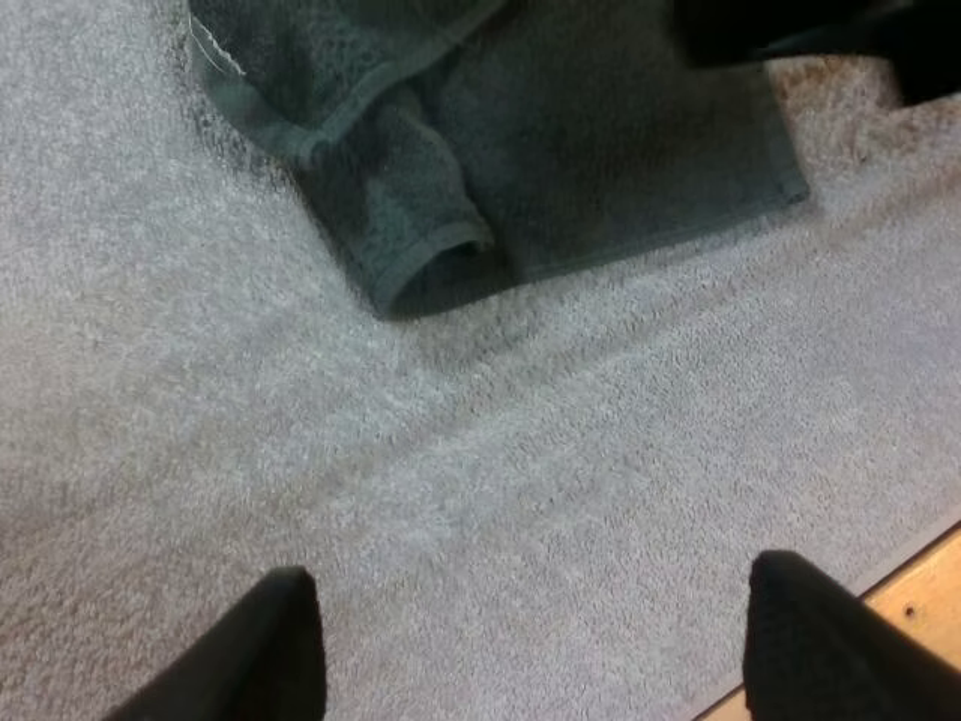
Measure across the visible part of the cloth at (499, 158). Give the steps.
Actual size ≈ 21.3 cm
Opposite edges: (280, 158), (793, 158)
Apparent size = 793 - 280 = 513 px
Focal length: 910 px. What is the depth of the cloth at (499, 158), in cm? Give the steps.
Distance = focal length × actual size / apparent size = 910 × 21.3 / 513 = 37.8 cm
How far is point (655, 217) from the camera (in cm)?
37.4
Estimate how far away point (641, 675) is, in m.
0.346
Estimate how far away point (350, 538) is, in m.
0.331
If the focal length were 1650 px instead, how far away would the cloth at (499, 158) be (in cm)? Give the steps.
Distance = focal length × actual size / apparent size = 1650 × 21.3 / 513 = 68.5 cm
